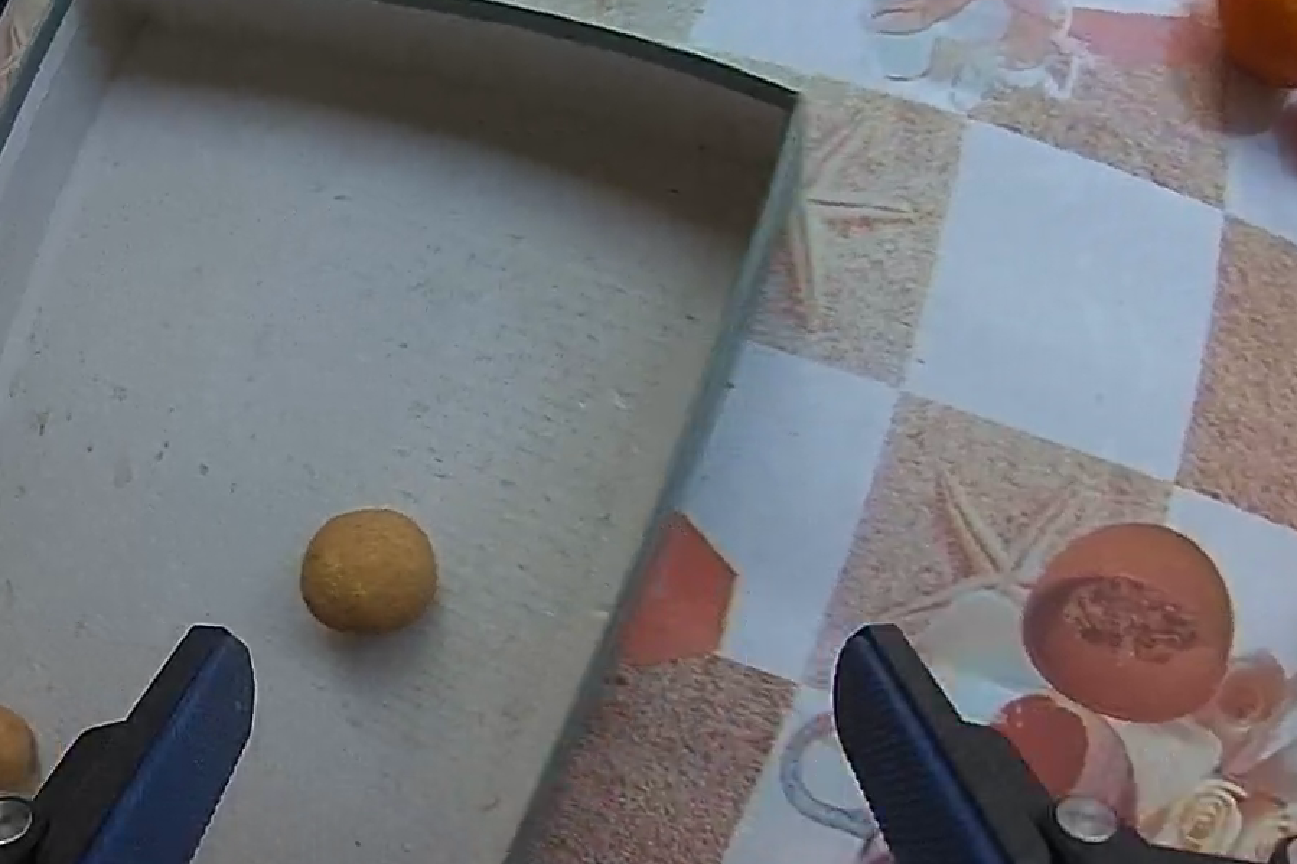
- answer left or right: which way must the tan round fruit at (365,577) move to be horizontally centred in the image?
- right
- Is the tan round fruit at (365,577) too wide to fit between gripper fingers opened all the way to 5 centimetres? Write 1 for yes and 0 for no.
- 0
